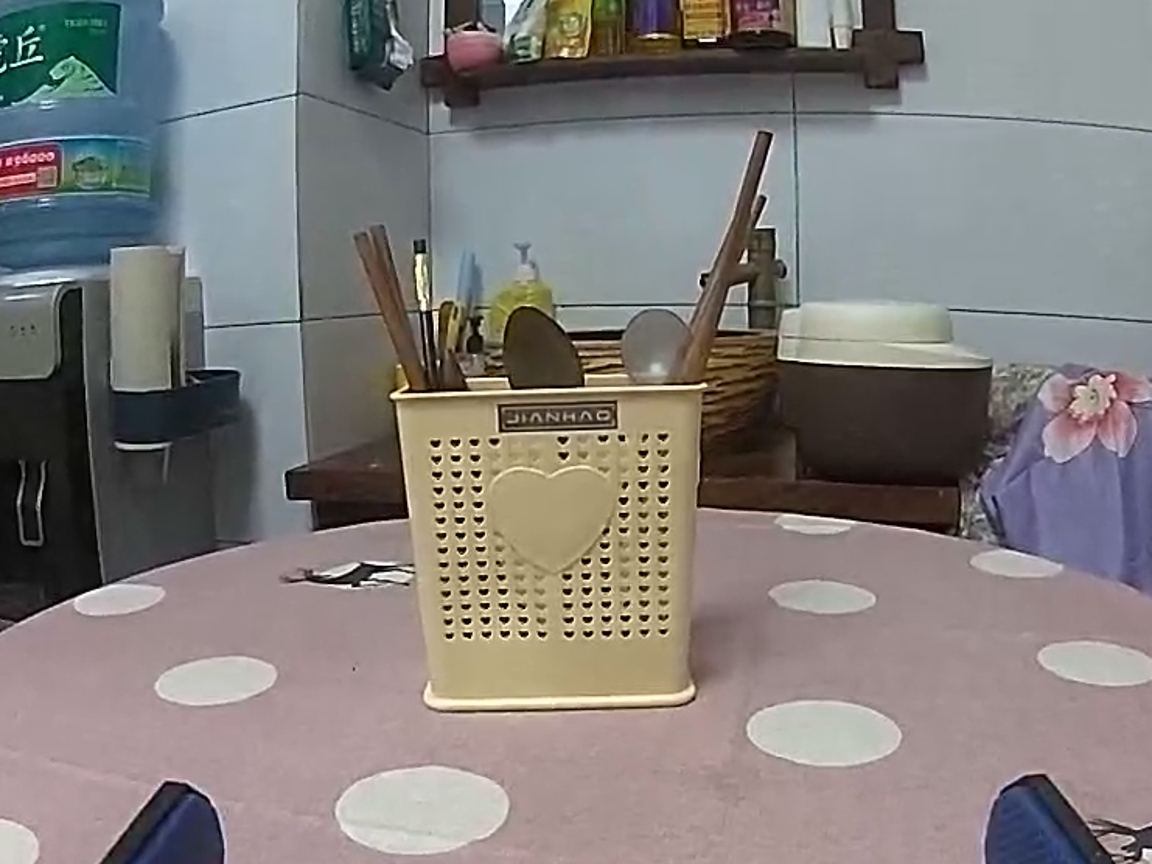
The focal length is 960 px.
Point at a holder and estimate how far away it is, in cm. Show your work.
Location: (554, 504)
Edge pixels: (549, 390), (558, 707)
Size in the image = √((558 − 549)² + (707 − 390)²) = 317 px
Real size ≈ 15.3 cm
Depth = focal length × real size ÷ size in the image = 960 × 15.3 ÷ 317 = 46.3 cm
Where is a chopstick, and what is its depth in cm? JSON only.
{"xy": [683, 370], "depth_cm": 46.4}
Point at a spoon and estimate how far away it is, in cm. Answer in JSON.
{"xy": [537, 356], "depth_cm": 44.5}
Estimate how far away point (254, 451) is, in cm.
121.8
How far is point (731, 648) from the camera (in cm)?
52.8
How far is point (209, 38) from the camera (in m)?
1.10
